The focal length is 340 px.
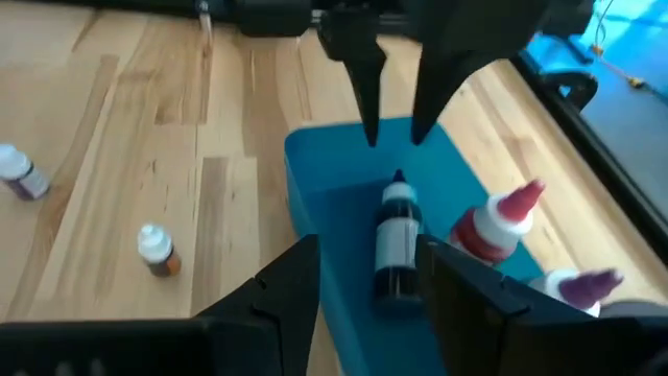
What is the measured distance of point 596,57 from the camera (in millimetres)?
2511

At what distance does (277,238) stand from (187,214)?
0.069m

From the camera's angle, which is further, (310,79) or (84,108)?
(310,79)

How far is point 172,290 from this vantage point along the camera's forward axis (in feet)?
0.711

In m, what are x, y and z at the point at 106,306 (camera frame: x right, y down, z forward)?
(-0.142, 0.072, 0.204)

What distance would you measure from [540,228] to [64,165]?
40.0cm

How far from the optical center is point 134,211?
0.243 metres

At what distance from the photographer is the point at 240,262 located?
0.776ft

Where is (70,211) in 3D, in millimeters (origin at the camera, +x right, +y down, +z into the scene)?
(-188, 16, 234)

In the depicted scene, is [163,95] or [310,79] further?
[310,79]

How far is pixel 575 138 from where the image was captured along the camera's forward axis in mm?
394

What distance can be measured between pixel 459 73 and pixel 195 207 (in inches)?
8.03

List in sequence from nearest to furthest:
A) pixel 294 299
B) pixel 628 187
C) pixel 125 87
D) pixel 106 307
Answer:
pixel 294 299 → pixel 106 307 → pixel 125 87 → pixel 628 187

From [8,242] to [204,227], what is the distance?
0.383 feet

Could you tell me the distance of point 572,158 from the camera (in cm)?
38.0

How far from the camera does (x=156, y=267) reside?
8.20 inches

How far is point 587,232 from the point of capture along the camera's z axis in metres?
0.317
